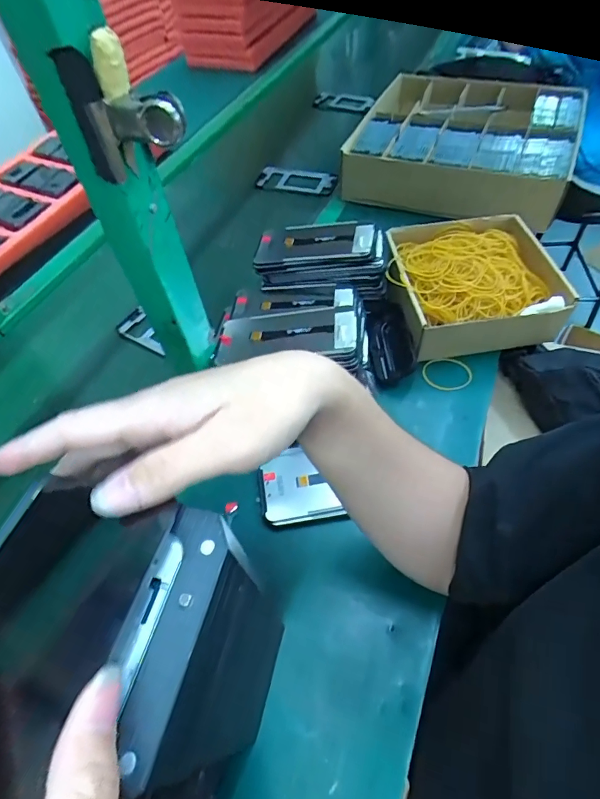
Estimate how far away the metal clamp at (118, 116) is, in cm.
27.1
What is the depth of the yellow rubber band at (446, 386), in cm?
54.5
